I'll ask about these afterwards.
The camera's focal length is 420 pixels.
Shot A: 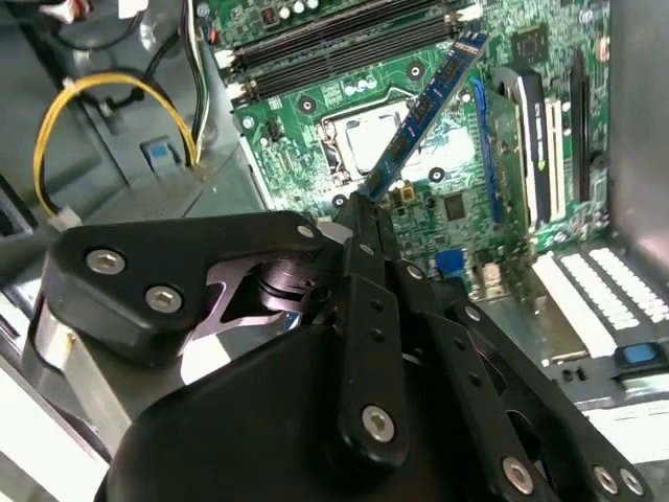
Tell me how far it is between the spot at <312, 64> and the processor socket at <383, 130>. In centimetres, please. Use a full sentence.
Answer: Going straight from the spot at <312, 64> to the processor socket at <383, 130> covers 6.4 cm.
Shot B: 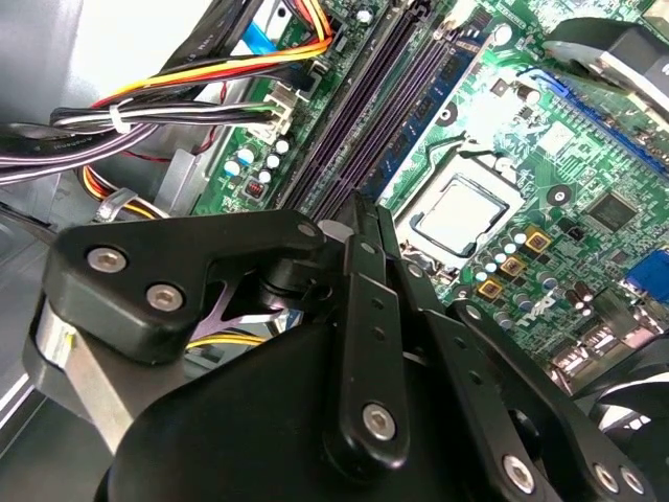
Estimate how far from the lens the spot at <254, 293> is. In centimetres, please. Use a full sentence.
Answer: The z-distance from the camera to the spot at <254, 293> is 11.3 cm.
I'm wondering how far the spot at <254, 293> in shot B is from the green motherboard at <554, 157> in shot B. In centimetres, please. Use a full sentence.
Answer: Between the green motherboard at <554, 157> in shot B and the spot at <254, 293> in shot B, the distance is 16.5 cm.
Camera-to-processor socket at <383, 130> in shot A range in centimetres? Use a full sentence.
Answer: The photo places the processor socket at <383, 130> in shot A at a depth of 28.5 cm.
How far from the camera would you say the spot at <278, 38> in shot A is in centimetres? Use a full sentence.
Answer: The range from the camera to the spot at <278, 38> in shot A is 25.4 cm.
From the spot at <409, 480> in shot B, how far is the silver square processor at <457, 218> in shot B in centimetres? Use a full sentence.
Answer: The distance of the spot at <409, 480> in shot B from the silver square processor at <457, 218> in shot B is about 16.5 cm.
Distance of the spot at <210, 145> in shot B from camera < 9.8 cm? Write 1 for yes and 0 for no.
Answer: 0
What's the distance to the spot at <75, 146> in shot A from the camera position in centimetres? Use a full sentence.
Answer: The estimated depth of the spot at <75, 146> in shot A from the camera is 28.1 cm.
